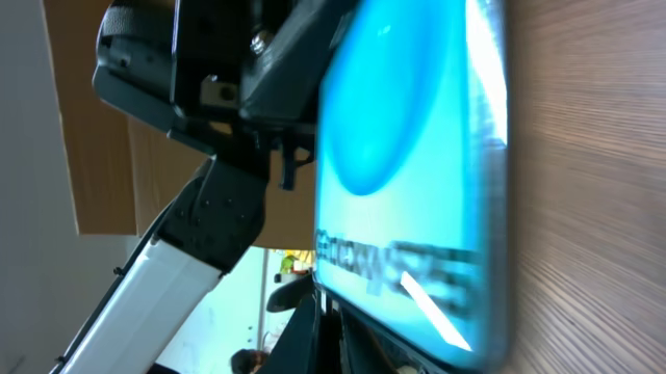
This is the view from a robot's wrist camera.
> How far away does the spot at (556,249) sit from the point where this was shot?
~33 centimetres
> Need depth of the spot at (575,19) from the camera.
~33 centimetres
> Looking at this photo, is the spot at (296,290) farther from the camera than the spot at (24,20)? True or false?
False
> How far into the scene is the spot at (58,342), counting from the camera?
~288 centimetres
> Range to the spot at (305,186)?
~83 centimetres
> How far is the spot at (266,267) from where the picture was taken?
~286 centimetres
